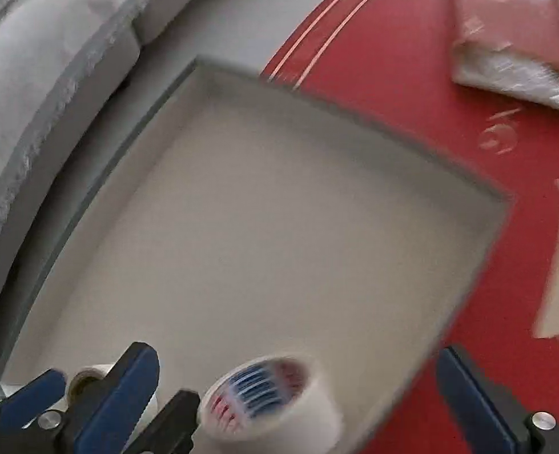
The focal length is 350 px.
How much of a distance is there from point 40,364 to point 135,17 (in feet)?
2.49

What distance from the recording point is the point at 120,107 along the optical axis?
93.5 cm

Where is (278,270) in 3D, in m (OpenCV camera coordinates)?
(-0.001, 0.023, 0.181)

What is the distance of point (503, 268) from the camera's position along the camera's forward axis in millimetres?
152

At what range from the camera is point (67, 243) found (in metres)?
0.20

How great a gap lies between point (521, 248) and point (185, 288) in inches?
7.32

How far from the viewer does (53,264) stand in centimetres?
19.7

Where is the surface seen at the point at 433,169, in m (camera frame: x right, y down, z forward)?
(0.073, -0.028, 0.156)

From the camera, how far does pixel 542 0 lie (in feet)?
0.57

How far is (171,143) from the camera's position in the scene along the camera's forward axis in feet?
0.76

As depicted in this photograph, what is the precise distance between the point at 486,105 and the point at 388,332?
151 mm

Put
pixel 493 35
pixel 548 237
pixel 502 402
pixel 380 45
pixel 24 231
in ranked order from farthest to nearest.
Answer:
pixel 24 231
pixel 380 45
pixel 493 35
pixel 548 237
pixel 502 402

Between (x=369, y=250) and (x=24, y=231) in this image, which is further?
(x=24, y=231)

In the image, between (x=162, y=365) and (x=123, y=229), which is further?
(x=123, y=229)

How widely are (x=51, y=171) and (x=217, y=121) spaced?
0.68 m

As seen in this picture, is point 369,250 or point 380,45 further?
point 380,45

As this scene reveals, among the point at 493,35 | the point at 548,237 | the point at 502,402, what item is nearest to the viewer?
the point at 502,402

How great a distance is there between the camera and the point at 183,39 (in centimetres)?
96.9

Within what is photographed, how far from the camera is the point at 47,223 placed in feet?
2.88

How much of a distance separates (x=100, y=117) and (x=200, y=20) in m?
0.44

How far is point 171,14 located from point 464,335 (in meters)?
0.97

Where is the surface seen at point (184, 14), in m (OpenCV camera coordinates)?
(-0.332, -0.733, 1.025)

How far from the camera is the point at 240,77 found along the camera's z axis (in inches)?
7.86
